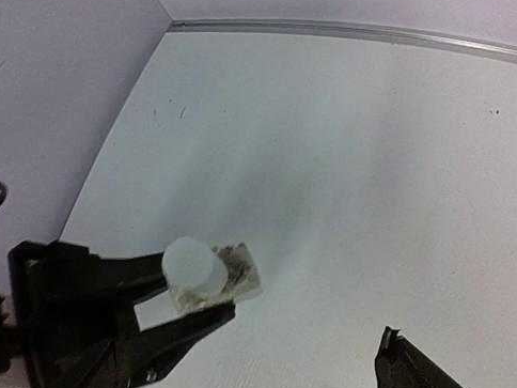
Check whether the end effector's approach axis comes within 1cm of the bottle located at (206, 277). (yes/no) no
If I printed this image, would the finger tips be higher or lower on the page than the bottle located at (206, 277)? lower
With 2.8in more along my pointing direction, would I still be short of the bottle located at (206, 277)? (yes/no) no
